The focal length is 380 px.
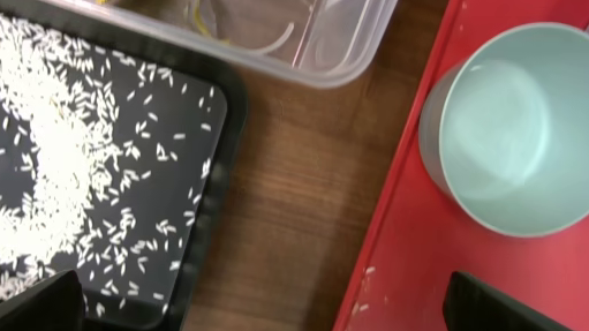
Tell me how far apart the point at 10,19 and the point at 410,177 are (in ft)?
0.86

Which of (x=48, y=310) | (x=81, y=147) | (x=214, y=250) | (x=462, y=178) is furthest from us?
(x=462, y=178)

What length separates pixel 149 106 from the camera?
0.712ft

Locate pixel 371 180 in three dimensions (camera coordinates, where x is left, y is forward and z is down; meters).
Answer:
(-0.051, 0.255, 0.010)

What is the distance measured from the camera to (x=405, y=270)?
0.27 metres

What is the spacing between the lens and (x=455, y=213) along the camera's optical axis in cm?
26.8

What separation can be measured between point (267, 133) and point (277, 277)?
9.6 centimetres

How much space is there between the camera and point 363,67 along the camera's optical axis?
5.47 inches

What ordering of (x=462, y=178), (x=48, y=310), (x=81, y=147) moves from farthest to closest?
(x=462, y=178) → (x=81, y=147) → (x=48, y=310)

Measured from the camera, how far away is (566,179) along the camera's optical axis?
251 millimetres

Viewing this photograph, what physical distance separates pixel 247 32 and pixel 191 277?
15.5cm

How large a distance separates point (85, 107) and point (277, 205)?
0.13m

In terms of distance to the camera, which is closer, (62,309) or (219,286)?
(62,309)

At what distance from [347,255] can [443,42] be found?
155mm

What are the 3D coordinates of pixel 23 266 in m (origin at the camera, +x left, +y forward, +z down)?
(0.164, 0.214, 0.062)

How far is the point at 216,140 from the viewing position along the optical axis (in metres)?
0.23

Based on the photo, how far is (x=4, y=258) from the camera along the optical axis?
0.694 feet

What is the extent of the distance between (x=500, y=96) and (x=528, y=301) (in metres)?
0.15

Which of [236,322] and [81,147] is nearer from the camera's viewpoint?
[81,147]

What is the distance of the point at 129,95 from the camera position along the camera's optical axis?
21.4cm

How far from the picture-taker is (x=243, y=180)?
238 millimetres

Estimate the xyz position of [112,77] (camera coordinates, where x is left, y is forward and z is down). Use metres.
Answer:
(0.107, 0.211, -0.051)
